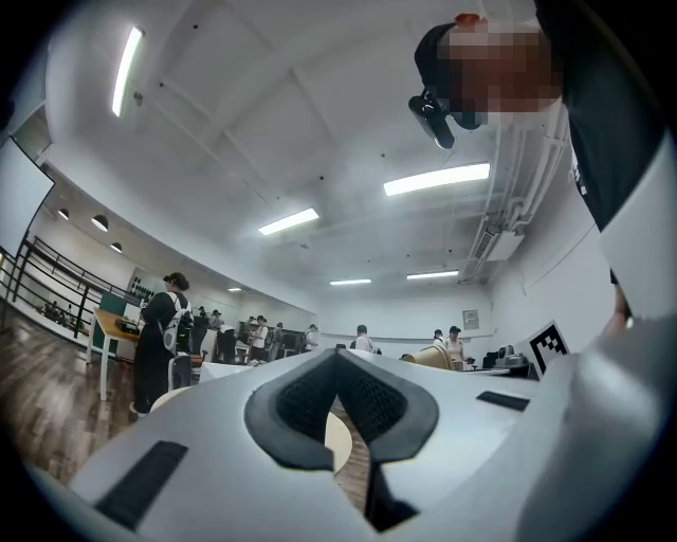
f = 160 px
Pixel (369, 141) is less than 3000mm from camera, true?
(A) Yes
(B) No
A
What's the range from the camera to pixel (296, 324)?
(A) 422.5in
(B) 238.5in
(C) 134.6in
B
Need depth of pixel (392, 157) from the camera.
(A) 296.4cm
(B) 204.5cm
B
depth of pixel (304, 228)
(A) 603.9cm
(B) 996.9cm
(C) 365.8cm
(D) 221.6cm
C
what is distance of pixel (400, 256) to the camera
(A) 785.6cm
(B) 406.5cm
B
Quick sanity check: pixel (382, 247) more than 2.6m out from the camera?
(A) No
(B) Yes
B
